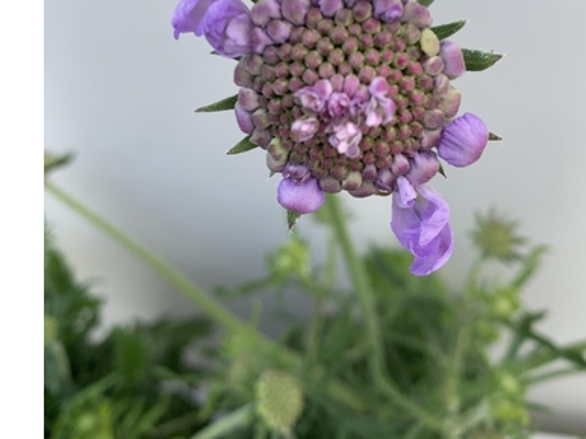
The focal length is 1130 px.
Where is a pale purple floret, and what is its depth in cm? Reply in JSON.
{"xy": [421, 226], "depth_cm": 14.0}
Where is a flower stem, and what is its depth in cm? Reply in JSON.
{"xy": [200, 295], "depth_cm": 22.2}
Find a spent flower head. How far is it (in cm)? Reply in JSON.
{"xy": [344, 80], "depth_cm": 13.8}
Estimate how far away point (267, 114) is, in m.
0.143
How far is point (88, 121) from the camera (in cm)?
26.3
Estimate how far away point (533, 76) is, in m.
0.222
